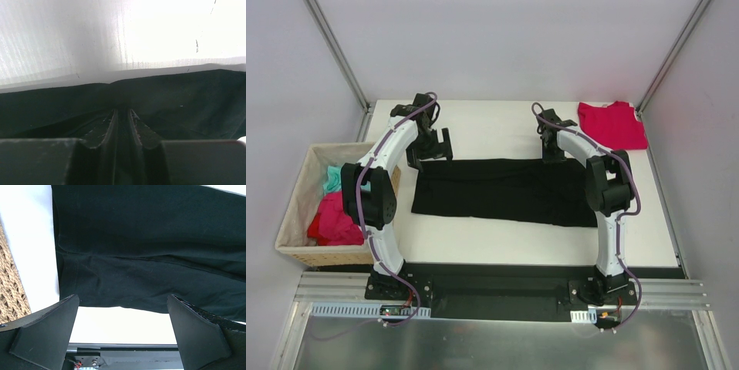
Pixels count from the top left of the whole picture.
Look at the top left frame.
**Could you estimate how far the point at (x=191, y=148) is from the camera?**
~3.2 cm

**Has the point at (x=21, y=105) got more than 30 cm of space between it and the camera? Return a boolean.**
false

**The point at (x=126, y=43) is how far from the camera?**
~13.2 cm

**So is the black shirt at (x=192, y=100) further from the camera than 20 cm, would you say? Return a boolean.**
false

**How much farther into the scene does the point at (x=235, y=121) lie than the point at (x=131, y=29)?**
~2.7 cm

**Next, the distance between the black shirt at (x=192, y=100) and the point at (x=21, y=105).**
~16.6 cm

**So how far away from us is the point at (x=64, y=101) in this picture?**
~14.2 cm

